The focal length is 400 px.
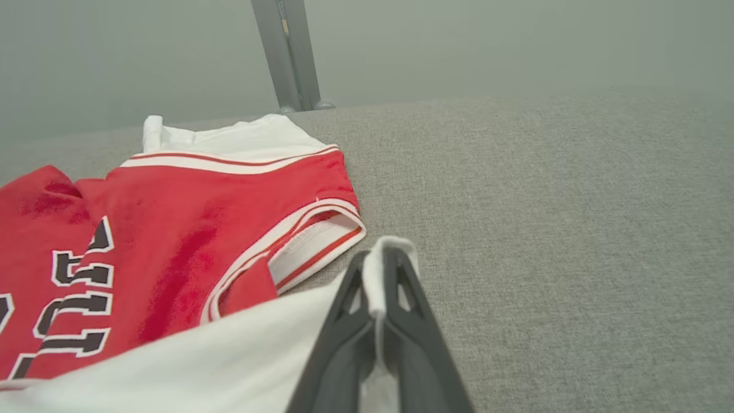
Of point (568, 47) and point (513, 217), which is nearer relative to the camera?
point (513, 217)

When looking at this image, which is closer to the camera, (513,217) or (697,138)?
(513,217)

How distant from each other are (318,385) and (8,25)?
827 millimetres

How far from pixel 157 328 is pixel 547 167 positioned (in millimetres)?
252

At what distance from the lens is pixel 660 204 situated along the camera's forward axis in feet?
0.770

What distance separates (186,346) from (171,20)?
64.6 centimetres

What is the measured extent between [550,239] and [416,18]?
20.24 inches

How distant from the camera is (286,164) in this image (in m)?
0.278

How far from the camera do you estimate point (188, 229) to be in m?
0.221

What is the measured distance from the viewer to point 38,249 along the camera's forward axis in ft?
0.763

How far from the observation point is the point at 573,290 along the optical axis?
0.189m

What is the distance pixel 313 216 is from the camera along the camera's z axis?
21.9 centimetres

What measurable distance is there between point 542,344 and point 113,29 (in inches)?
28.61

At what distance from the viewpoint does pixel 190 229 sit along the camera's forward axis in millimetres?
220

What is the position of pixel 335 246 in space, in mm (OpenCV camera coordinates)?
(-17, 22, 215)

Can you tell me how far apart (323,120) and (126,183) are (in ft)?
0.581

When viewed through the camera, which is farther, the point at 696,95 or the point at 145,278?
the point at 696,95

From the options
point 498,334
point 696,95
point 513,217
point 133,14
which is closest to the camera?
point 498,334

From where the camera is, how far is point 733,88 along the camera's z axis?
69.8 cm

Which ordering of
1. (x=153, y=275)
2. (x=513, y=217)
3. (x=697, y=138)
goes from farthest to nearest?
(x=697, y=138), (x=513, y=217), (x=153, y=275)

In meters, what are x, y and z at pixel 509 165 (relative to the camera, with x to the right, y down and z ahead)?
(0.097, -0.028, 0.273)

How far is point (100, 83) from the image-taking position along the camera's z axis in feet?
2.175

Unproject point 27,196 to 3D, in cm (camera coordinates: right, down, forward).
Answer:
(-22.2, -0.7, 25.2)
